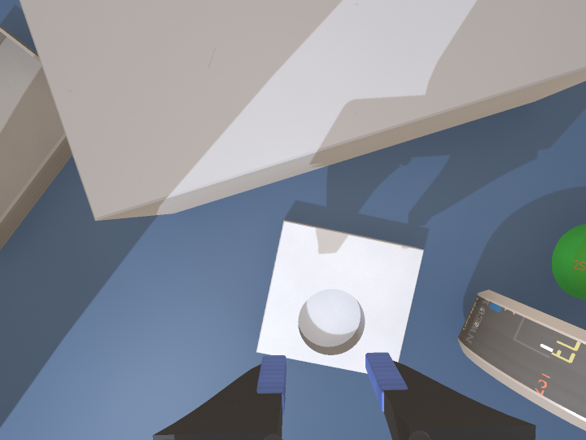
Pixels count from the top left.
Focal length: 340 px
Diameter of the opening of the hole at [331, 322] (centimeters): 4 cm
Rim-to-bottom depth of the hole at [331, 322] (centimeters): 1 cm
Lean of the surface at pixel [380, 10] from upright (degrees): 90°
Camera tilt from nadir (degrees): 3°
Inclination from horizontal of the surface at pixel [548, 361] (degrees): 47°
